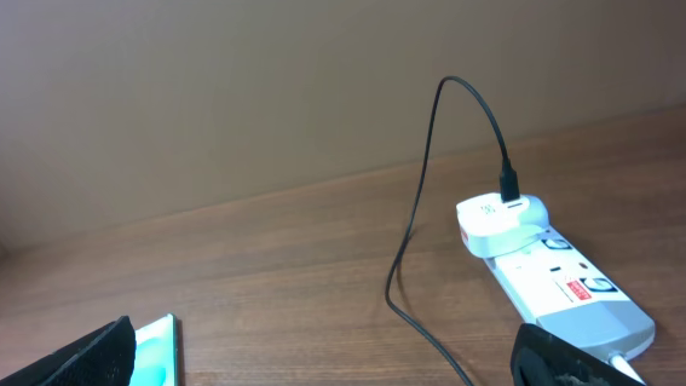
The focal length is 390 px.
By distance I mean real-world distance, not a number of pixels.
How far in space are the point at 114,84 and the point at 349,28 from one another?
1.333ft

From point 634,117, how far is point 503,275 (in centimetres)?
36.6

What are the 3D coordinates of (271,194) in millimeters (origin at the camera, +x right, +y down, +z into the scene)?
(-125, 2, 684)

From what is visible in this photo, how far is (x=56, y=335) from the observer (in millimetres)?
488

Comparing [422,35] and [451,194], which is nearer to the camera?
[451,194]

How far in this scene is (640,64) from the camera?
516 mm

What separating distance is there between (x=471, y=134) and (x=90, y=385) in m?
0.582

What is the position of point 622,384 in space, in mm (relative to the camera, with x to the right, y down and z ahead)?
(46, 32, 66)

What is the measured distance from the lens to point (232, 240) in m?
0.572

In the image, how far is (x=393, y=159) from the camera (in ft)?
2.056

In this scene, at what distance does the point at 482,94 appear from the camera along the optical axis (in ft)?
1.841

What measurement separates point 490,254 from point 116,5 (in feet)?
2.046

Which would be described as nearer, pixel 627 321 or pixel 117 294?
pixel 627 321

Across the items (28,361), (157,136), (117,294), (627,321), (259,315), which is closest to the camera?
(627,321)

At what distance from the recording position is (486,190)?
478 mm

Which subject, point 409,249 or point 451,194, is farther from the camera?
point 451,194

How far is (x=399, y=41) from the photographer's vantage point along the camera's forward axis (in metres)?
0.543

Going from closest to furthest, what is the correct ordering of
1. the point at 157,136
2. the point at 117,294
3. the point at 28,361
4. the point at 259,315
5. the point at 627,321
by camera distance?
the point at 627,321 → the point at 259,315 → the point at 28,361 → the point at 117,294 → the point at 157,136

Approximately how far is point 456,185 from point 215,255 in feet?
1.123

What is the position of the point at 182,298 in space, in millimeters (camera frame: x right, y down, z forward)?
(-199, 130, 474)

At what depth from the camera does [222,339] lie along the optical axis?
38.5cm

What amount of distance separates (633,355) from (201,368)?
33.6 cm

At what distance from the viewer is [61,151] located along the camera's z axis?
2.389ft
